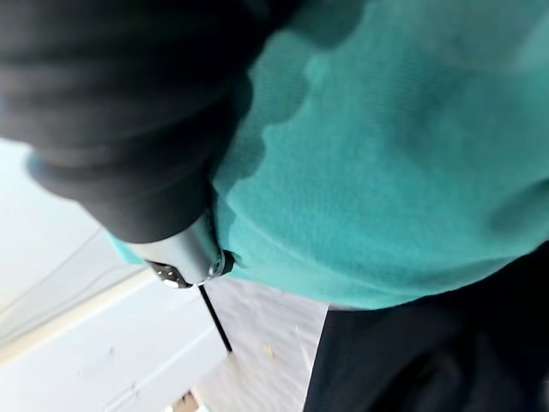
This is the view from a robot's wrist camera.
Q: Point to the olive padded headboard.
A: can't see any olive padded headboard
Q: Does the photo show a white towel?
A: no
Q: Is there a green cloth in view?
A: yes
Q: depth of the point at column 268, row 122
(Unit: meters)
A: 0.07 metres
